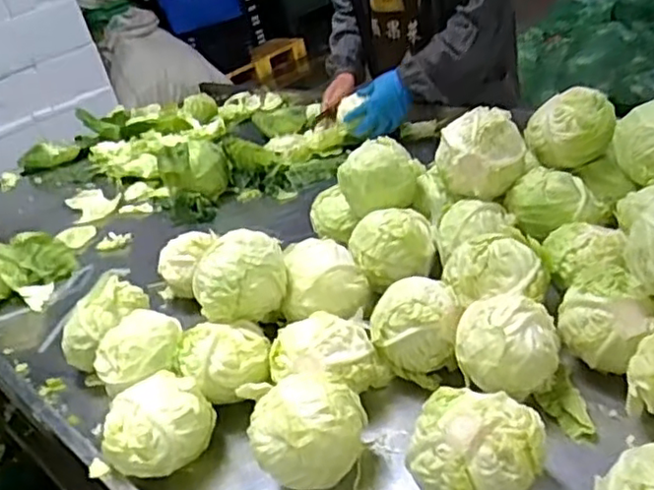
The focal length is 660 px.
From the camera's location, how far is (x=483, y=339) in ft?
2.35

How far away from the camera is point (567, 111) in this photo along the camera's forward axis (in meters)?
0.93

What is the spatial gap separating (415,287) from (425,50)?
0.64m

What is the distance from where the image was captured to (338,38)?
152.2 cm

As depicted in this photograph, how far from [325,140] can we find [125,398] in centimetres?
83.1

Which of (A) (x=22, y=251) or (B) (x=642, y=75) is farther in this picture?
(B) (x=642, y=75)

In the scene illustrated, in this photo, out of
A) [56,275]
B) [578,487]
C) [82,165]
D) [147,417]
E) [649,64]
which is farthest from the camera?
[82,165]

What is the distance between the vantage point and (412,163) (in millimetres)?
986

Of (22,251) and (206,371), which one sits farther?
(22,251)

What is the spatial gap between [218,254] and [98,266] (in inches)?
20.97

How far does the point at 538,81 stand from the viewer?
1945 mm

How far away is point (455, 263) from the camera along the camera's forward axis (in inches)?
32.80

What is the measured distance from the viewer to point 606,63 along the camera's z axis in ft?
5.41

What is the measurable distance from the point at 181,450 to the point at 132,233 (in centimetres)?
71.1

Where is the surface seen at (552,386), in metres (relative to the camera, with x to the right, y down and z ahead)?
(0.255, 0.160, 0.745)

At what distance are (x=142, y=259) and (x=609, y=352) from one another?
91.0cm

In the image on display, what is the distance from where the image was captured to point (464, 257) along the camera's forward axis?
0.82 m

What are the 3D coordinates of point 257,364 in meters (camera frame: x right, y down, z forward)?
(-0.086, 0.148, 0.810)

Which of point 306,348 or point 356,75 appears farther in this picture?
point 356,75

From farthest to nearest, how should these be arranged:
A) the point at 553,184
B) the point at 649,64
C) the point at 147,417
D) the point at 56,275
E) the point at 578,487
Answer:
the point at 649,64 > the point at 56,275 > the point at 553,184 > the point at 147,417 > the point at 578,487

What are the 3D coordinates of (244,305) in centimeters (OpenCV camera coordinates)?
(-10.5, 7.8, 84.2)

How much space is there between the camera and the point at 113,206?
1.47 m

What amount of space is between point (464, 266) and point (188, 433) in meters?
0.38
